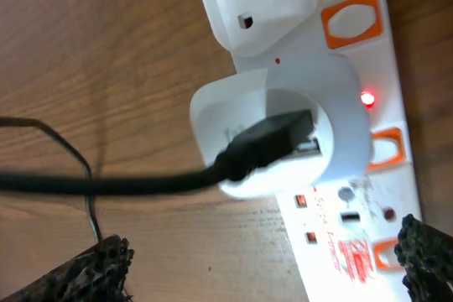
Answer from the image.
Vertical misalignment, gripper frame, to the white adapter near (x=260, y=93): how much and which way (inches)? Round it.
For the arm to point straight at the white adapter near (x=260, y=93), its up/down shift in the gripper's own frame is 2 in up.
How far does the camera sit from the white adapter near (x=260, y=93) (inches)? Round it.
The white adapter near (x=260, y=93) appears at a camera distance of 3 in.
